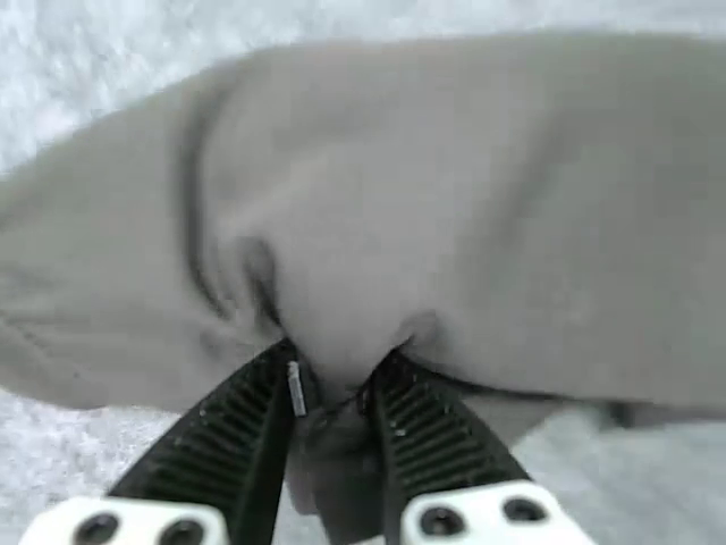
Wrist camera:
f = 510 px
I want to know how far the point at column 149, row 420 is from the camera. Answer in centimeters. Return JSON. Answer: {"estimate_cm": 15.9}
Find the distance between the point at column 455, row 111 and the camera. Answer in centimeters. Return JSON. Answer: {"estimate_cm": 13.6}
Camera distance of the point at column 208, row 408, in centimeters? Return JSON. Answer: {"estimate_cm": 10.5}
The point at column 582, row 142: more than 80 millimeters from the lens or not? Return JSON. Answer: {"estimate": true}
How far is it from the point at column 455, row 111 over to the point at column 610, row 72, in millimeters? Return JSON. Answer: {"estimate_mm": 41}
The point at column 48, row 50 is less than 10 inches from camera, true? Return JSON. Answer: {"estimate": true}
